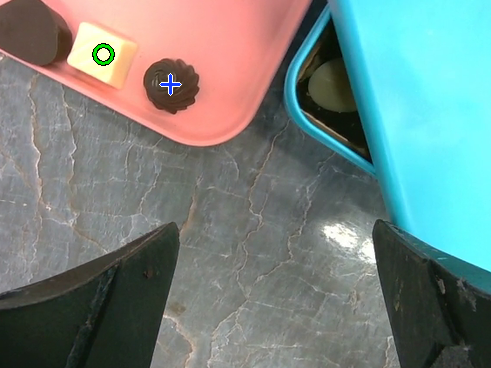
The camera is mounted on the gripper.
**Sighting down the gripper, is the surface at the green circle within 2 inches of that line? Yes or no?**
no

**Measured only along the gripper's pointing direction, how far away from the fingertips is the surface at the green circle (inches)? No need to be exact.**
3 inches

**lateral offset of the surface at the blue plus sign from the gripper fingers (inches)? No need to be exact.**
2 inches left

